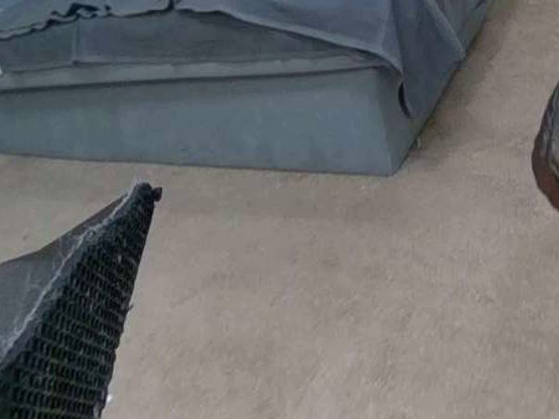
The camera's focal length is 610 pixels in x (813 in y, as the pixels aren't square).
In the depth comparison of the spot at (x=338, y=310) and the spot at (x=47, y=36), the closer one is the spot at (x=338, y=310).
Looking through the camera, the spot at (x=190, y=91) is about 4 feet away.
The camera sees the spot at (x=459, y=96) at a depth of 4 feet.
Of the spot at (x=210, y=97) and the spot at (x=455, y=321), the more remote from the camera is the spot at (x=210, y=97).
